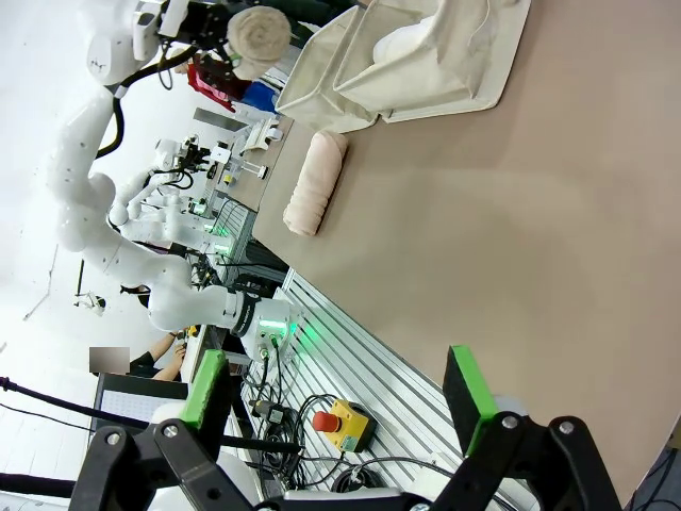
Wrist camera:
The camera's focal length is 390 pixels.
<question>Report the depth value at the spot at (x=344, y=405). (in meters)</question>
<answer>0.687</answer>
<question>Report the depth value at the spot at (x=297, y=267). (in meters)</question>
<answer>0.809</answer>
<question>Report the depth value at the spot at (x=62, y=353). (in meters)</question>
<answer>3.495</answer>
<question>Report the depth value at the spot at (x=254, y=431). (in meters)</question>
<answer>1.045</answer>
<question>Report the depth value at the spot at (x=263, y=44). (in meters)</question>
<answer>0.482</answer>
